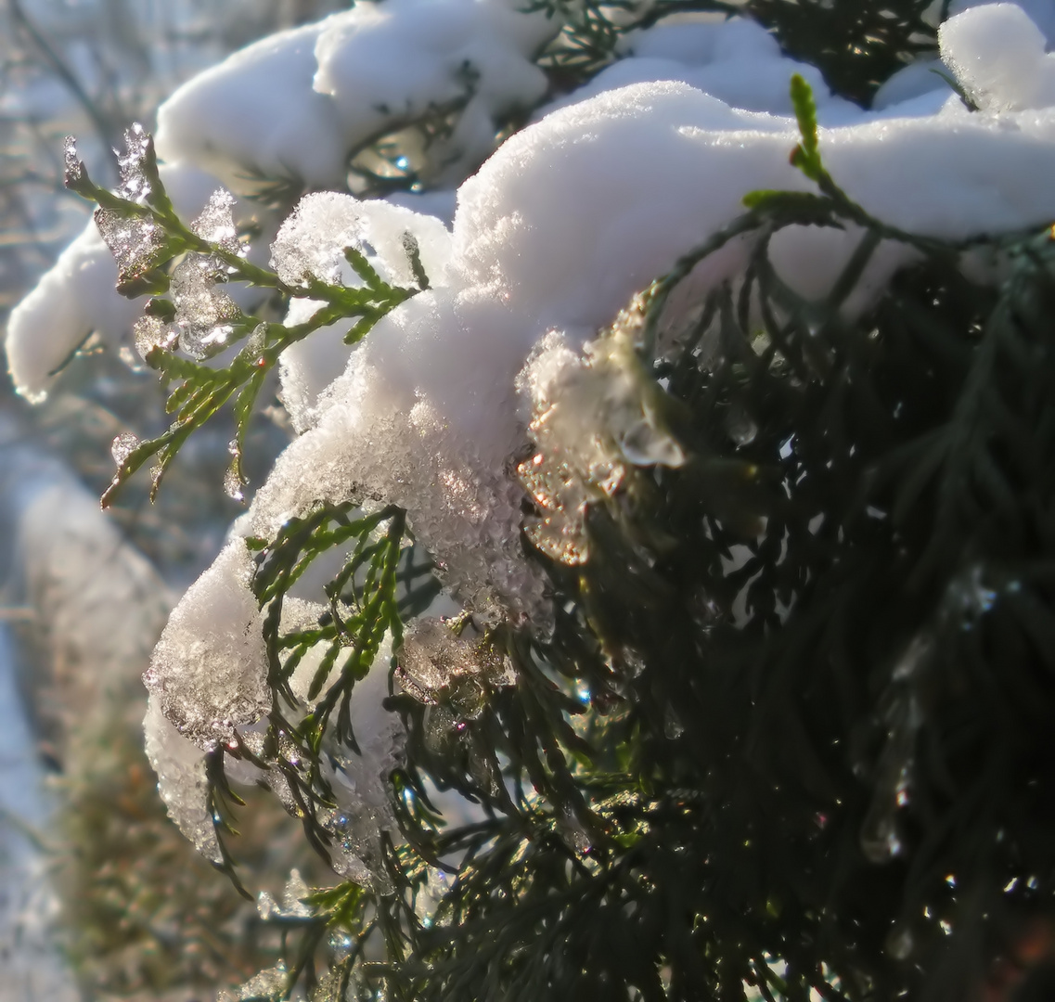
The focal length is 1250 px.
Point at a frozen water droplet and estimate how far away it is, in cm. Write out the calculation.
Pixel: (201, 307)
Edges: (194, 254), (209, 356)
Span in pixels = √((209 - 194)² + (356 - 254)²) = 103 px
Actual span ≈ 1.6 cm
Distance from the camera = focal length · actual span / span in pixels = 1250 · 1.6 / 103 = 19.4 cm
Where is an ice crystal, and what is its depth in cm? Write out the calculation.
Pixel: (586, 432)
Edges: (557, 559), (623, 314)
Span in pixels = √((623 - 557)² + (559 - 314)²) = 254 px
Actual span ≈ 3.1 cm
Distance from the camera = focal length · actual span / span in pixels = 1250 · 3.1 / 254 = 15.3 cm
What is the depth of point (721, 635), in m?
0.178
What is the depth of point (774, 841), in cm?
17.8
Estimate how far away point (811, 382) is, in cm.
16.9
